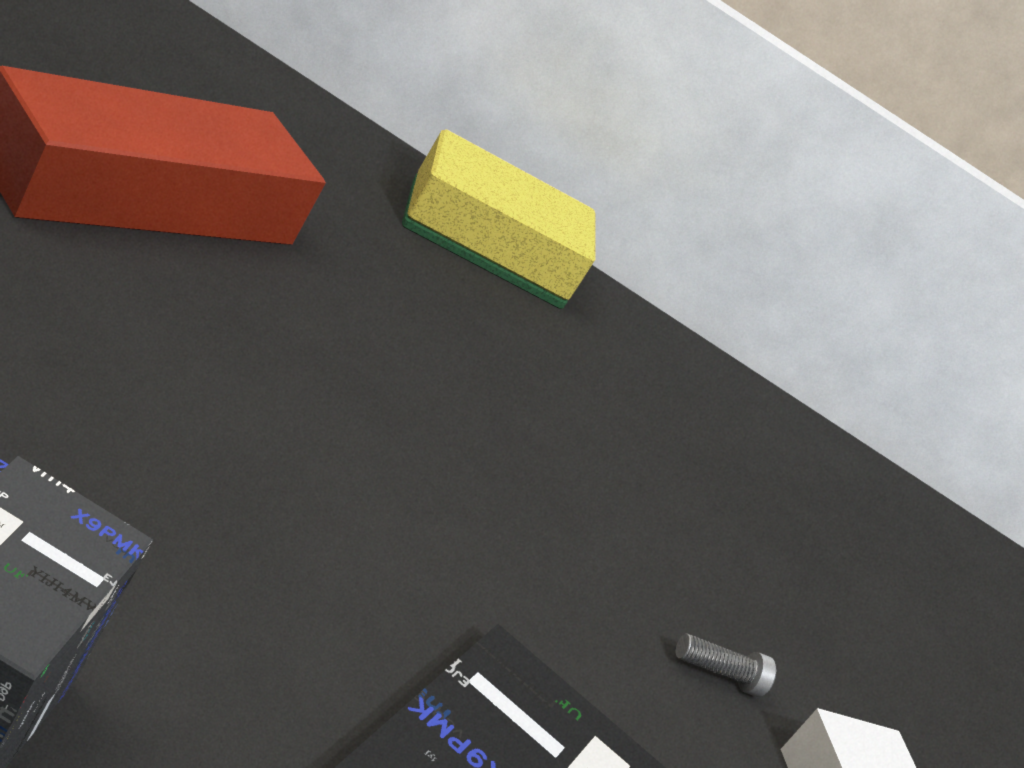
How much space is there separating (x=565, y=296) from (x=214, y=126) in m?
0.234

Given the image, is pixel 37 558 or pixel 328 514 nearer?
pixel 37 558

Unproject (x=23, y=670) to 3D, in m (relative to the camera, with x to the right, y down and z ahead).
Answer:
(-0.127, 0.074, 0.411)

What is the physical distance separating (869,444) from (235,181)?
0.465 meters

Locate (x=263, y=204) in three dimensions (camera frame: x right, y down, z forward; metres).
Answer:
(-0.121, -0.088, 0.772)

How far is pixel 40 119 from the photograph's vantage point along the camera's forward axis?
687mm

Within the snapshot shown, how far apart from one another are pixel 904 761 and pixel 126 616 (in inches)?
13.17

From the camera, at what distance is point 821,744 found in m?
0.659

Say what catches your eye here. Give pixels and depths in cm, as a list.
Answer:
- bolt (729,664): 68.8 cm

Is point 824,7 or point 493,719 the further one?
point 824,7

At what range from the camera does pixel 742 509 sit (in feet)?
2.734

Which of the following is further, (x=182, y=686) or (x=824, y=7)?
(x=824, y=7)

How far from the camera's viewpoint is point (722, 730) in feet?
2.196

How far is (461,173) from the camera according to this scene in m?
0.887

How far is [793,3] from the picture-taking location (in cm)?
271.7

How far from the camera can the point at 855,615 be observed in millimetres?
807

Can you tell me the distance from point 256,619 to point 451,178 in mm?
365

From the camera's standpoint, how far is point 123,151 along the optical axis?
70.3 cm
